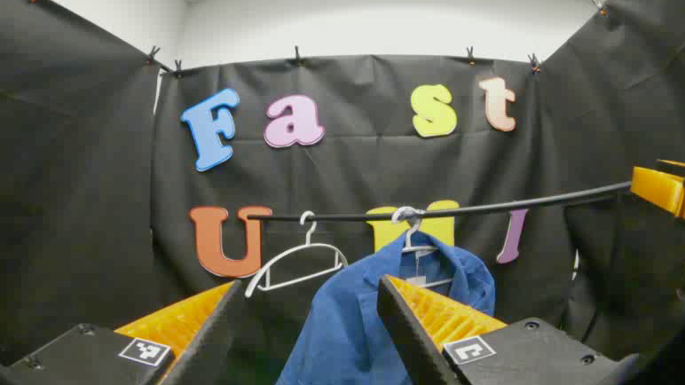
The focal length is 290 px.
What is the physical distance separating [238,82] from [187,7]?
78.58 inches

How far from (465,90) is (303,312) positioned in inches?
45.61

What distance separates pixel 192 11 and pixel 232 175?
222.3 cm

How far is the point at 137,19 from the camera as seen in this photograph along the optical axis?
131.2 cm

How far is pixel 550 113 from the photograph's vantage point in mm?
941

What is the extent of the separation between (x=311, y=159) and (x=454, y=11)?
1.916 m

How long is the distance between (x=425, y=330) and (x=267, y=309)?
96.1cm

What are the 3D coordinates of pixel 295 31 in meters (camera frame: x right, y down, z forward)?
(-0.309, -1.303, 1.703)

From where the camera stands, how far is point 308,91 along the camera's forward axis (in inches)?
40.81

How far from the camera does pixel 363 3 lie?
5.595 feet

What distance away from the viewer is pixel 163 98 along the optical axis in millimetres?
955

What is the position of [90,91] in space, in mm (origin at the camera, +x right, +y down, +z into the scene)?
(-829, -349, 596)

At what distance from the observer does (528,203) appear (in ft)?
1.343

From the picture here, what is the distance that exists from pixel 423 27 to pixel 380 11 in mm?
352

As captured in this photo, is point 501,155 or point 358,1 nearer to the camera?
point 501,155

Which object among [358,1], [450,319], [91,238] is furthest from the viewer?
[358,1]

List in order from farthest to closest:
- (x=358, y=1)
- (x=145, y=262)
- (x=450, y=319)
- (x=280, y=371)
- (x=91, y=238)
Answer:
(x=358, y=1)
(x=280, y=371)
(x=145, y=262)
(x=91, y=238)
(x=450, y=319)

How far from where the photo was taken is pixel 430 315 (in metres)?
0.114

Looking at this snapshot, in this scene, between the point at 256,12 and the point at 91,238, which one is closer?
the point at 91,238

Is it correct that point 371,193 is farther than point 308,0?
No

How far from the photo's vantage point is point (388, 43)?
5.406 feet

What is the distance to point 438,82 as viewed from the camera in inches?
41.08

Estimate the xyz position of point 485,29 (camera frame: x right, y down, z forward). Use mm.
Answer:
(1182, -1368, 1657)
